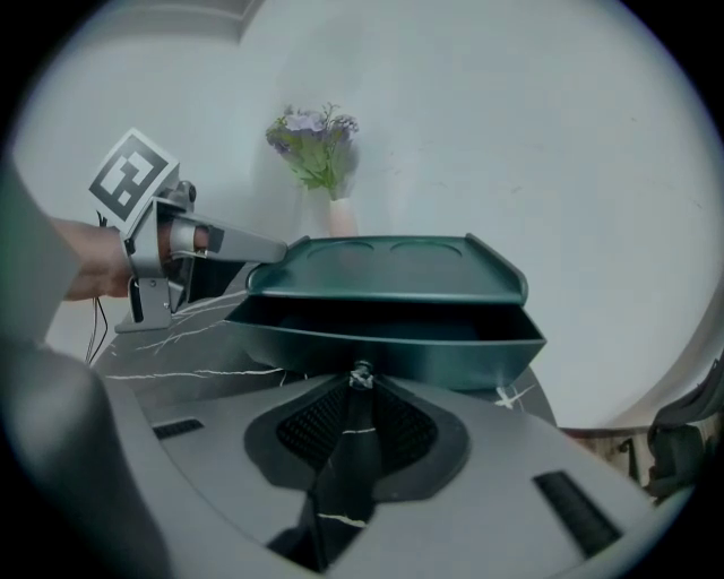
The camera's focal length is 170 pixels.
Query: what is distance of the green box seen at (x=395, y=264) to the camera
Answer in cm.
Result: 16
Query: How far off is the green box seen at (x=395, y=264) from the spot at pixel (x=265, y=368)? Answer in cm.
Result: 17
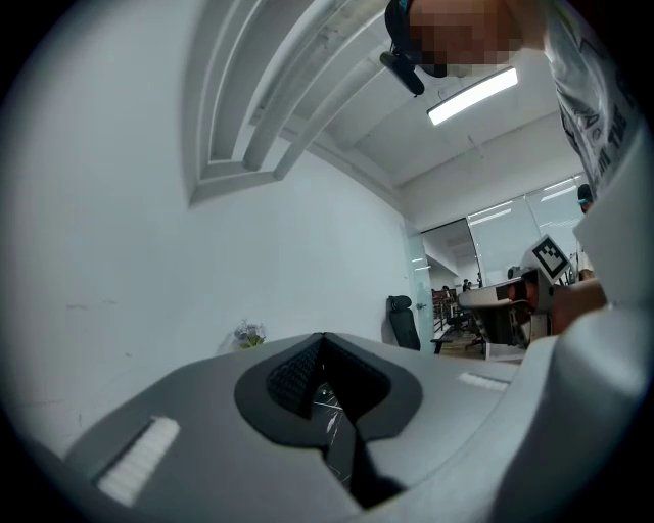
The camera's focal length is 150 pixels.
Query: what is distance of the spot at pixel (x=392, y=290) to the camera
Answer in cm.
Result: 164
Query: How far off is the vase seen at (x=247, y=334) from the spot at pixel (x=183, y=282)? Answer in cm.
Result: 40
